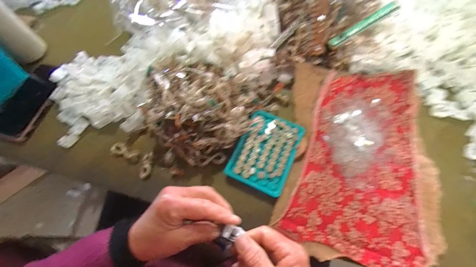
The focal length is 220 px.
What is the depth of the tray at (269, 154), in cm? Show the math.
Edges: (283, 118), (251, 187)
Actual span ≈ 12.9 cm
Span in the image = √((283 - 251)² + (187 - 118)²) = 76 px
Depth = focal length × actual span / span in the image = 220 × 12.9 / 76 = 37.3 cm
